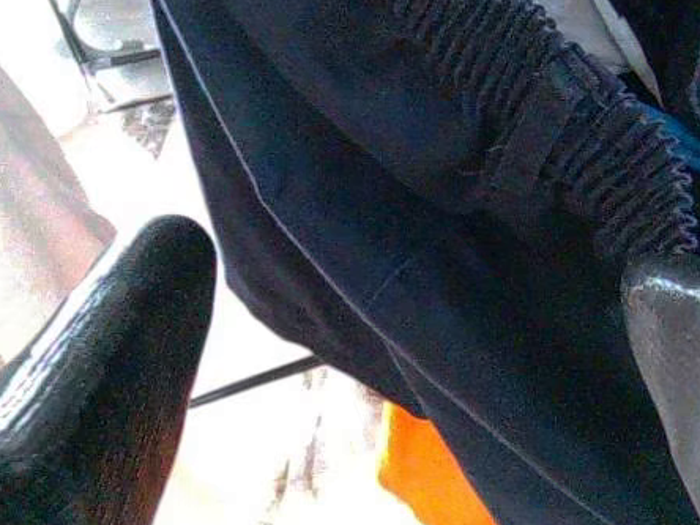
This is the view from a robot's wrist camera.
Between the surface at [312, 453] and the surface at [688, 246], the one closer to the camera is the surface at [688, 246].
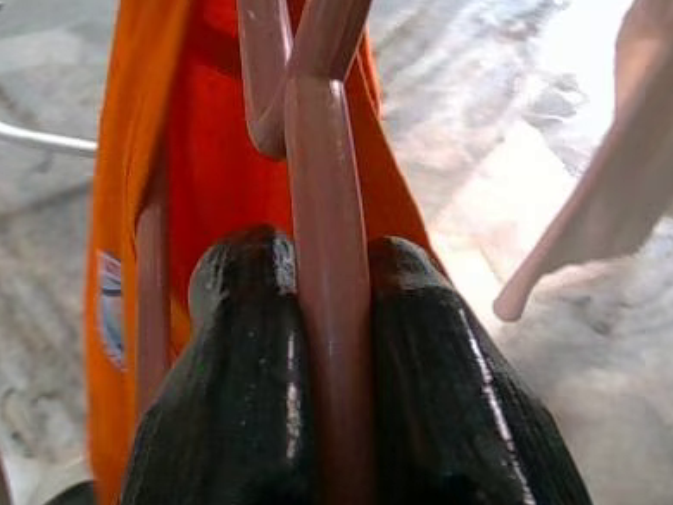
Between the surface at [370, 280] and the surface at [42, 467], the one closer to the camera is the surface at [370, 280].
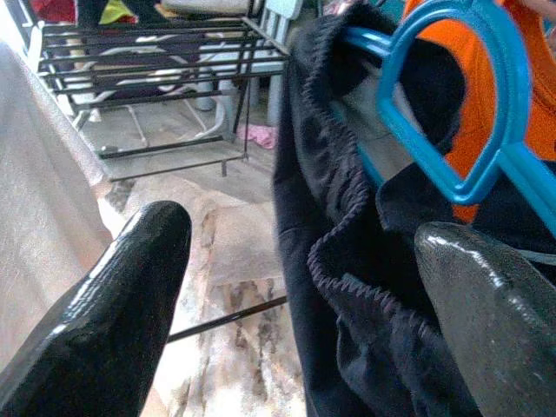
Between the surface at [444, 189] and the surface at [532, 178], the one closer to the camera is the surface at [532, 178].
